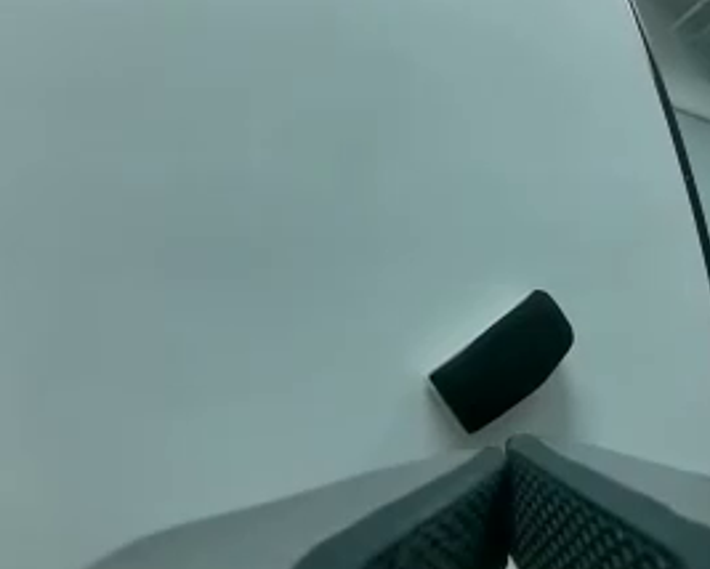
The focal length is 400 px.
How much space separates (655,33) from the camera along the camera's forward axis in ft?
6.960

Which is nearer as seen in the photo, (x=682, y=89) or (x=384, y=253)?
(x=384, y=253)

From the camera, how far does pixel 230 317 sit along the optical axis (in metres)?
0.269

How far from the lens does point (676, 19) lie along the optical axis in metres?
2.179

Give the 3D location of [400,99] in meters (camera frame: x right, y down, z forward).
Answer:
(0.031, -0.152, 0.314)

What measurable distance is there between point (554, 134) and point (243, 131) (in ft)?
0.902

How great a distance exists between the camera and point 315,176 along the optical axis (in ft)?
0.959

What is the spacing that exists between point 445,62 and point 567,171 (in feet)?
0.510

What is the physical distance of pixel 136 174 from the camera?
275mm

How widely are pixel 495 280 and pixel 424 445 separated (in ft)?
0.439

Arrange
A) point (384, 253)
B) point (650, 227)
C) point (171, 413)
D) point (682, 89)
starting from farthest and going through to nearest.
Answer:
1. point (682, 89)
2. point (650, 227)
3. point (384, 253)
4. point (171, 413)

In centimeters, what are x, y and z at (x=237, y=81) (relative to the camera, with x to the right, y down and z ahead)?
(-9.6, -15.0, 29.6)

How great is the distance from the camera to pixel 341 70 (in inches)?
12.24

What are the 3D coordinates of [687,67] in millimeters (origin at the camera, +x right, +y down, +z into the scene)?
(2525, -1763, 2156)

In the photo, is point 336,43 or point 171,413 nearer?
point 171,413

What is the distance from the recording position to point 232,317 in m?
0.269

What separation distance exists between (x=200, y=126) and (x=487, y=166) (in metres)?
0.225

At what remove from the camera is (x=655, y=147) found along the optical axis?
0.358 metres

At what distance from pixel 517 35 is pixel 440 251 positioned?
0.263 metres

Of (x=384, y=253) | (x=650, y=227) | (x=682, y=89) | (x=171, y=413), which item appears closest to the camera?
(x=171, y=413)

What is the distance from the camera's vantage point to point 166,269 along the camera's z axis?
0.269m

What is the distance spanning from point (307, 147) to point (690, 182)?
437mm

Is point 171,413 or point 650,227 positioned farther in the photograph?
point 650,227
